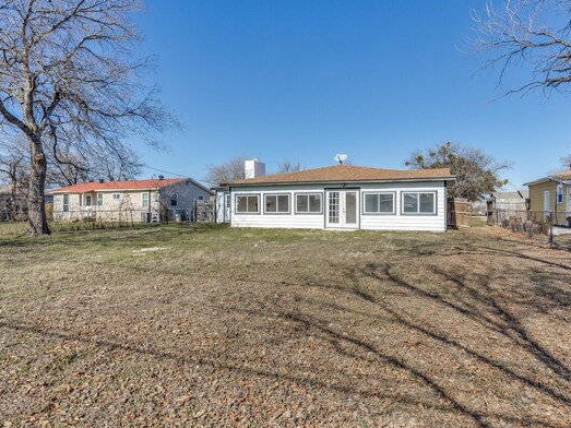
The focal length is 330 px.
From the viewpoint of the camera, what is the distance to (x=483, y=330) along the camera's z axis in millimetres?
3481

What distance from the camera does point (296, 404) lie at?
233 cm

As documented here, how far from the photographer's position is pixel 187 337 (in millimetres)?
3427

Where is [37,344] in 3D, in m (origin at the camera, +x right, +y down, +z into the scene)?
(-2.45, 1.30, 3.35)

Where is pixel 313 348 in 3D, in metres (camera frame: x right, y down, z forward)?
(0.27, 1.29, 3.15)

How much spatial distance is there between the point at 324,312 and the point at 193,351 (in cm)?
165

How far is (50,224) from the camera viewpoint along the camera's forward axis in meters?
21.7

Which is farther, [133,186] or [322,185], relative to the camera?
[133,186]

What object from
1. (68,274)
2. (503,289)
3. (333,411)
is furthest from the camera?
(68,274)

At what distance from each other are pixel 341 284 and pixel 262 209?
1187cm

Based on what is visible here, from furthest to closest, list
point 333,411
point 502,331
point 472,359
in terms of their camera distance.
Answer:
1. point 502,331
2. point 472,359
3. point 333,411

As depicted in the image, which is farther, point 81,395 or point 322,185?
point 322,185

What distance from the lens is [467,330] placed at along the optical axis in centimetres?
349

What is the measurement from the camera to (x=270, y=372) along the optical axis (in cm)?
274

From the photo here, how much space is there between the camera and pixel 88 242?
11591 millimetres

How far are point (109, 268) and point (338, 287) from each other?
4.89m

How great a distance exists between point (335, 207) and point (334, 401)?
1351 cm

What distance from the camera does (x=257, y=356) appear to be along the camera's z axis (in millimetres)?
3019

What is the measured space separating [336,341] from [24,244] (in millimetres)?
12123

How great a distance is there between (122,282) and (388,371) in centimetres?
480

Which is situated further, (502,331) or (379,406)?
(502,331)

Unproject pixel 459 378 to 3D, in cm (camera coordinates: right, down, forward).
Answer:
(137, 129, 257)

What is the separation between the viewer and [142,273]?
6470 mm
